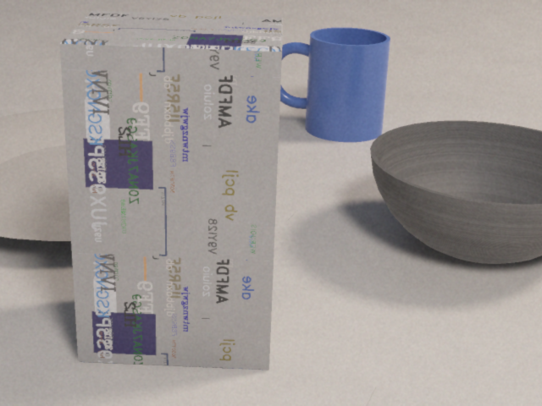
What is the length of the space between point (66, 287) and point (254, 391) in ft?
0.48

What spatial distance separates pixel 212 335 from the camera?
445 mm

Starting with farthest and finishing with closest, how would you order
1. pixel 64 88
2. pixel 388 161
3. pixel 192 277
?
pixel 388 161 → pixel 192 277 → pixel 64 88

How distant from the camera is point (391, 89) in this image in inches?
36.15

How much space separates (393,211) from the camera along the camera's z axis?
56.4 centimetres

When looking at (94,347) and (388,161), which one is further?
(388,161)

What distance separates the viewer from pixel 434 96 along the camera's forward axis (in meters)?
0.90

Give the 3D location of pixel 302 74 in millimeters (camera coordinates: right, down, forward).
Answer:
(33, -135, 960)

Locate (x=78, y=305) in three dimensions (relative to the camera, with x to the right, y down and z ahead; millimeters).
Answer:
(-93, 50, 440)

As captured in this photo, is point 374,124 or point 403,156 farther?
point 374,124

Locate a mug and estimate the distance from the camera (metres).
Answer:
(343,83), 0.747 metres

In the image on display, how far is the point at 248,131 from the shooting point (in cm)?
40.3

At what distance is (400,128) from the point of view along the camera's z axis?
62.5 centimetres

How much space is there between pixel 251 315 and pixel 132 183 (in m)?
0.09

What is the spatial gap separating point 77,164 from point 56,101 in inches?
17.93

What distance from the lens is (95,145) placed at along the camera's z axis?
407mm

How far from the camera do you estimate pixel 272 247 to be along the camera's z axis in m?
0.42

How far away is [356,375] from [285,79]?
53.3 cm

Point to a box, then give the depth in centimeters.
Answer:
[173,186], 41.4 centimeters

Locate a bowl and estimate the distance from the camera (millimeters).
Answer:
[491, 178], 641 millimeters
